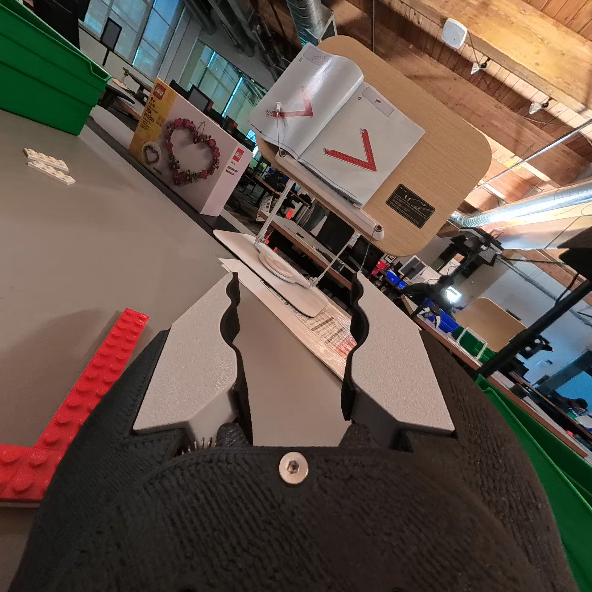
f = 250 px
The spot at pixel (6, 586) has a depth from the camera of 7 cm.
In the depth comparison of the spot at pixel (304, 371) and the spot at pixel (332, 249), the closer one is the spot at pixel (304, 371).
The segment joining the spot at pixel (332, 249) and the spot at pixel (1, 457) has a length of 254 cm.
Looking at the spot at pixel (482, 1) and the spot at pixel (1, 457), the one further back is the spot at pixel (482, 1).
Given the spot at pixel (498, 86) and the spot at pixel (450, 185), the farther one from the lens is the spot at pixel (498, 86).
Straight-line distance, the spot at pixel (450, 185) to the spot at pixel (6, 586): 52 cm.
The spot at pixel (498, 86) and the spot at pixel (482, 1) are 118 cm apart.
